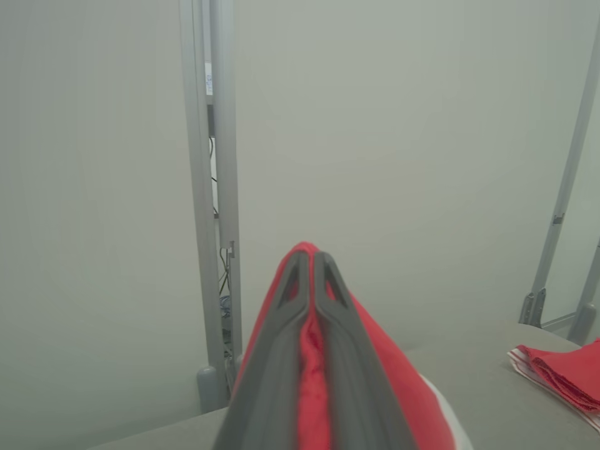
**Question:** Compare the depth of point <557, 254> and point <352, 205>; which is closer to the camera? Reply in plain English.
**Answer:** It looks like point <352, 205> is nearer.

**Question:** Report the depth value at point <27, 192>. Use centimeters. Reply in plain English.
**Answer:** 43.4 cm, roughly.

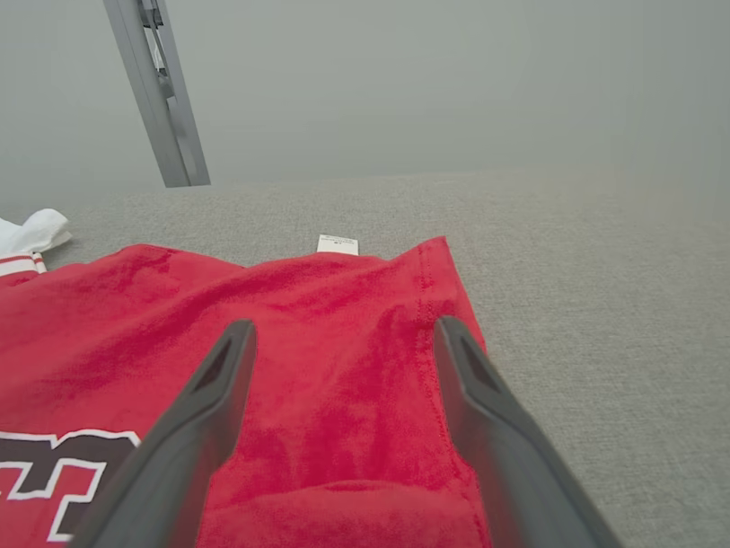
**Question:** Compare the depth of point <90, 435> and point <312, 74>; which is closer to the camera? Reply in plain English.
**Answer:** It looks like point <90, 435> is nearer.

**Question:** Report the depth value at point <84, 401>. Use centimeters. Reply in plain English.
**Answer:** 18.1 cm, roughly.

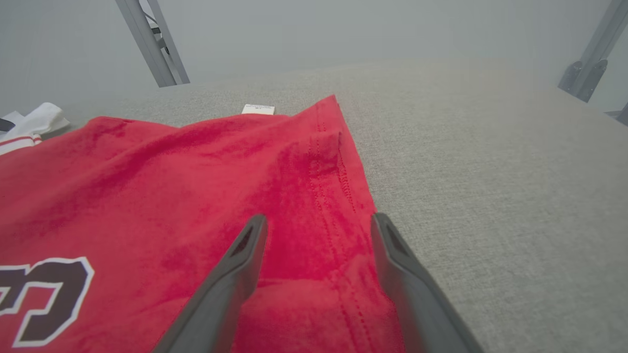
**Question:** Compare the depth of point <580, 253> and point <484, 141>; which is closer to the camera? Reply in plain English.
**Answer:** It looks like point <580, 253> is nearer.

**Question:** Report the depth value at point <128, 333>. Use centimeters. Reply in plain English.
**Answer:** 9.3 cm, roughly.

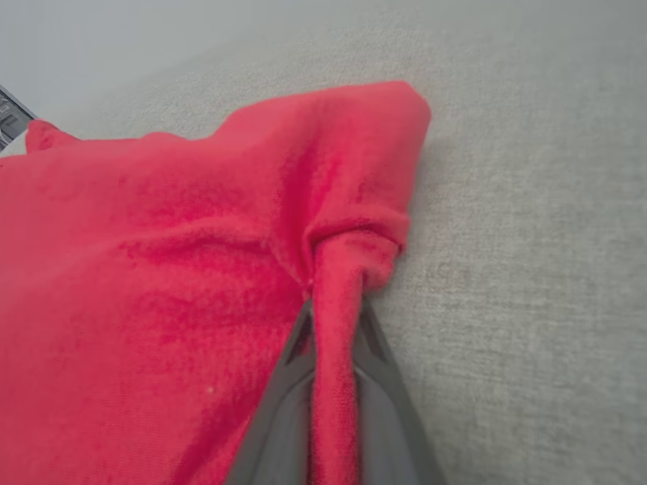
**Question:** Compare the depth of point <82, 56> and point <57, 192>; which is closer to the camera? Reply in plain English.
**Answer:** It looks like point <57, 192> is nearer.

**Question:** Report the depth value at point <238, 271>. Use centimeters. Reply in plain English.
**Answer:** 10.1 cm, roughly.

